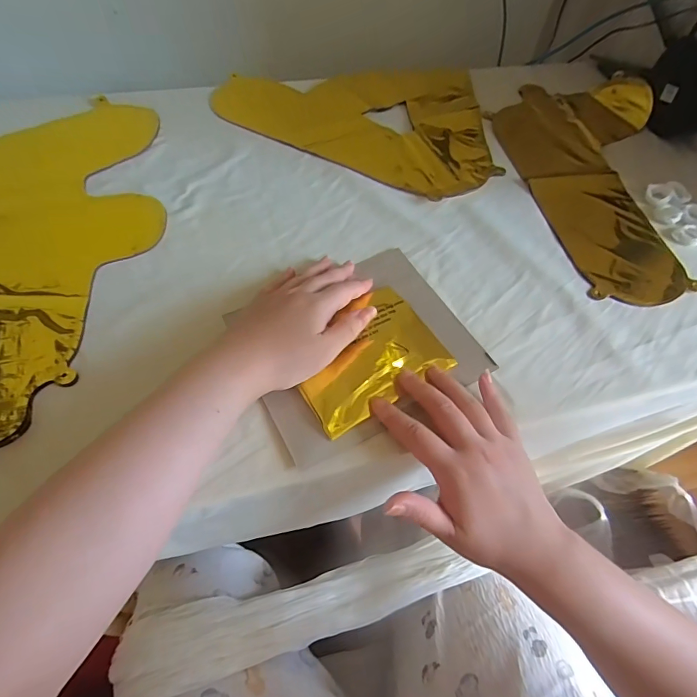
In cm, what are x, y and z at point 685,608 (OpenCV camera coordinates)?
(46.6, 36.0, 59.1)

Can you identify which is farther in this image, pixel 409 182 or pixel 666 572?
pixel 666 572

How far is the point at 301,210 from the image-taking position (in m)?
0.474

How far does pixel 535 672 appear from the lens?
1.369 ft

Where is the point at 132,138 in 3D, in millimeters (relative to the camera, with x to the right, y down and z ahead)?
(-265, -257, 525)

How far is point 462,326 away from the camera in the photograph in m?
0.398

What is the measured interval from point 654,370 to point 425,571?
0.313 metres

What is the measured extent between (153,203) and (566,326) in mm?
444

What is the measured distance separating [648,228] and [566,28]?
0.486 metres

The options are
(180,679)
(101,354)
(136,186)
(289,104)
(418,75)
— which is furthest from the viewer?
(418,75)

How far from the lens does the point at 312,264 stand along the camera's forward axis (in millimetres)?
424

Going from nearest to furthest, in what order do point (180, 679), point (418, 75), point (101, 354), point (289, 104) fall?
point (101, 354) < point (180, 679) < point (289, 104) < point (418, 75)

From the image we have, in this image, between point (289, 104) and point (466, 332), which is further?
point (289, 104)

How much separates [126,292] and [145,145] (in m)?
0.233

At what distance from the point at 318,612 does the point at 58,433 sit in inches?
12.96

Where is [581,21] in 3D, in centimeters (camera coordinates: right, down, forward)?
(39.1, -54.8, 71.7)

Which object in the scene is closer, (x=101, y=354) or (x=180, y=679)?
(x=101, y=354)

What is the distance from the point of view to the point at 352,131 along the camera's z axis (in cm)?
55.8

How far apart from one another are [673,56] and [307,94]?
0.491m

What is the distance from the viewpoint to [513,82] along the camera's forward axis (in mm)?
658

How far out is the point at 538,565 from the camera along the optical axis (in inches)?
11.57

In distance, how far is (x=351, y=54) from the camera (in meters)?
0.787

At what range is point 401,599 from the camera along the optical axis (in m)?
0.471
